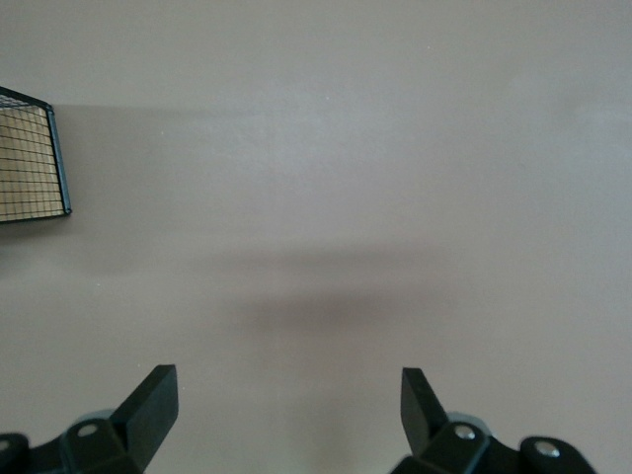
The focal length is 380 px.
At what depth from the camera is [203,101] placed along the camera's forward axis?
54.0 cm

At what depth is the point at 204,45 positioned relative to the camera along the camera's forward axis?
1.739ft

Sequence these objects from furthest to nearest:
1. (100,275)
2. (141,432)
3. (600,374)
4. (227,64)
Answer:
1. (600,374)
2. (100,275)
3. (227,64)
4. (141,432)

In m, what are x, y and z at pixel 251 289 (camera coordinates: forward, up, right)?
(0.578, -0.078, -0.102)

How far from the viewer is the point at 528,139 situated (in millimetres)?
561

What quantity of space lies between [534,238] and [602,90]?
235 millimetres

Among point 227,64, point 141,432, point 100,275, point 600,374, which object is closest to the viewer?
point 141,432

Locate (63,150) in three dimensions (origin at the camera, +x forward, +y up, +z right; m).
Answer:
(0.544, 0.126, -0.366)

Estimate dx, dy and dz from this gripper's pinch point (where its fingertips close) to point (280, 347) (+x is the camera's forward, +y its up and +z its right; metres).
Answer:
(0.428, -0.108, -0.047)

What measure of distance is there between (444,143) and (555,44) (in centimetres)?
20.9

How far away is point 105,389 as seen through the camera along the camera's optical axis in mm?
592

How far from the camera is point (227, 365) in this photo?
23.36 inches

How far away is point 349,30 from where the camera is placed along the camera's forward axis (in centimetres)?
53.3

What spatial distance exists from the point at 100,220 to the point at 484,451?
593 mm

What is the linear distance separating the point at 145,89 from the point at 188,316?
0.336 meters

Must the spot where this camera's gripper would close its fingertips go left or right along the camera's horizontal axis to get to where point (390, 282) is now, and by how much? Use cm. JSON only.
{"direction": "right", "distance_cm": 12.1}

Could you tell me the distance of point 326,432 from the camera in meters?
0.613

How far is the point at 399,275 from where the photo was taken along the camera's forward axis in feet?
1.911

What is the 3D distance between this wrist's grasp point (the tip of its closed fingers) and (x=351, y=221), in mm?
418

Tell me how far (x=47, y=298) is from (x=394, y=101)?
1.945 feet

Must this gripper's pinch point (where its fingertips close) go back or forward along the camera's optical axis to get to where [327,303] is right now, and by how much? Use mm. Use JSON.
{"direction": "forward", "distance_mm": 421}

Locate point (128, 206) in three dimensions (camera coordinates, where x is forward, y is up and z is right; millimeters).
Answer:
(557, 46, -278)

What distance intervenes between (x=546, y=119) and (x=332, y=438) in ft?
1.944

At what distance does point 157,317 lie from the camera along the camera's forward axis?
580 millimetres

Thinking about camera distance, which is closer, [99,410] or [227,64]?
[227,64]

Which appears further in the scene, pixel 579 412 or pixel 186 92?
pixel 579 412

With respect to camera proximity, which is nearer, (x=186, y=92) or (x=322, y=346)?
(x=186, y=92)
